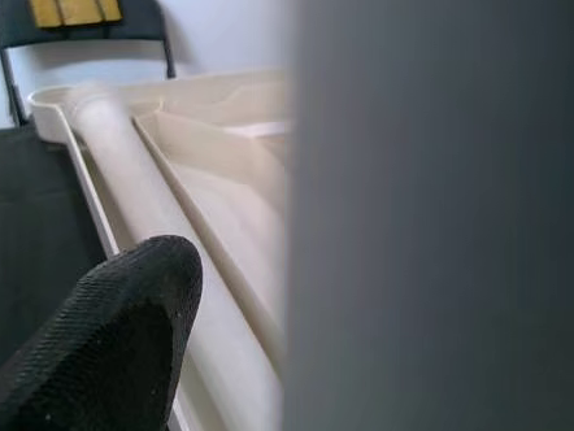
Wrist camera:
**Question:** Tell me the depth offset from the spot at pixel 457,151 to the spot at pixel 12,291. Use mm.
**Answer:** 257 mm

**Question:** Distance of the spot at pixel 533,164 from the lens in mm?
**Answer:** 58 mm

**Question:** distance camera the spot at pixel 131,425
Use mm.
**Answer:** 71 mm

**Question:** Give the depth of the spot at pixel 524,284 relative to the camera. Use mm.
**Answer:** 59 mm

**Question:** distance camera the spot at pixel 174,331
Use mm.
**Answer:** 85 mm

**Question:** Checking: how far is the spot at pixel 137,151 from my camera right now in mm?
**Answer:** 390 mm

**Question:** I'm wondering how far the spot at pixel 12,291 is from the spot at pixel 137,151. Use mm.
**Answer:** 125 mm

